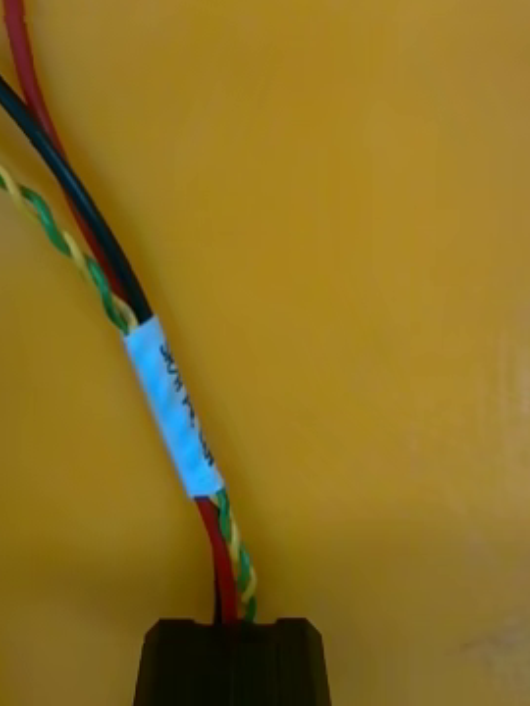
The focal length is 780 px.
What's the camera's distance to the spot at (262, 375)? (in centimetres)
9.4
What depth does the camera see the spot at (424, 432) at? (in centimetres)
9.7
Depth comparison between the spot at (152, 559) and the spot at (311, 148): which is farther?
spot at (152, 559)
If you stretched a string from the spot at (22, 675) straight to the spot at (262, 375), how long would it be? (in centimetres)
6.5
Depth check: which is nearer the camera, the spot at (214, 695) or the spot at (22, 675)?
spot at (214, 695)
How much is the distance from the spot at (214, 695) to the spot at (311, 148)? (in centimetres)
6.3
